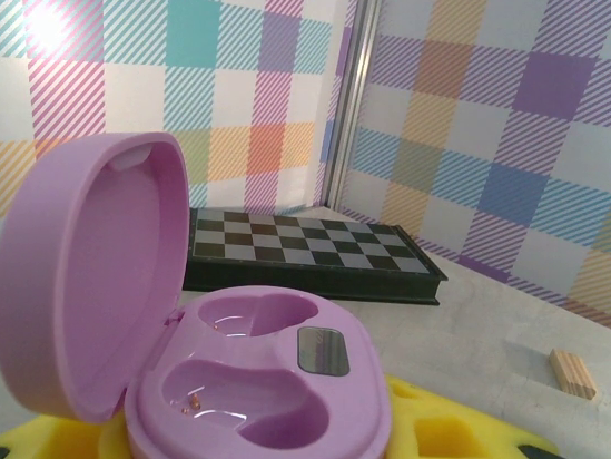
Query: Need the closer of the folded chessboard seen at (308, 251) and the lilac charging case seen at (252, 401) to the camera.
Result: lilac charging case
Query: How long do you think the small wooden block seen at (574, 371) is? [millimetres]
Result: 58
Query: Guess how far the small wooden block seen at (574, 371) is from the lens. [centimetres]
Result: 47.3
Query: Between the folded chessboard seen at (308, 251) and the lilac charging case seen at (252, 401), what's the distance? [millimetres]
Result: 544
